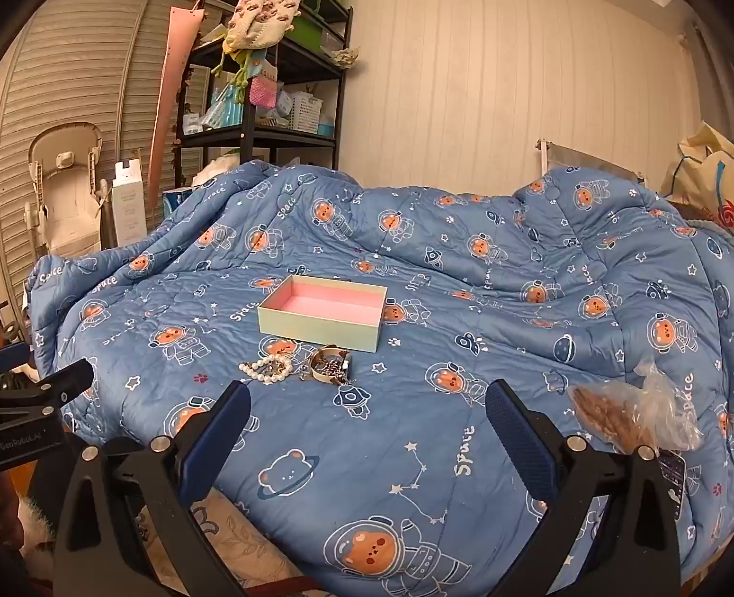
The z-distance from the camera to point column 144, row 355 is one foot.
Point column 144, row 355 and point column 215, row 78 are eight feet apart.
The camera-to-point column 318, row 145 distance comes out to five feet.
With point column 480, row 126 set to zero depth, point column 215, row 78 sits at one foot.
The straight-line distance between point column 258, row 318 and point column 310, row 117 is four feet.
